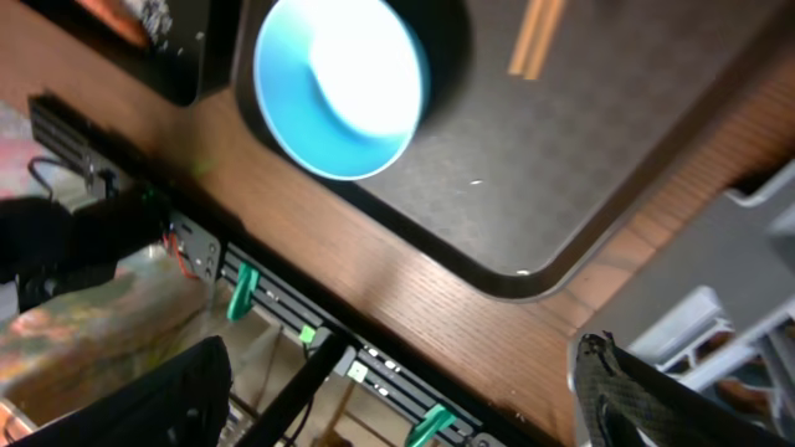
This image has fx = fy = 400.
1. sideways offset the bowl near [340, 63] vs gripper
left: 4.0 cm
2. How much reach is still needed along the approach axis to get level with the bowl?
roughly 23.9 cm
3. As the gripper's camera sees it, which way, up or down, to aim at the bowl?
up
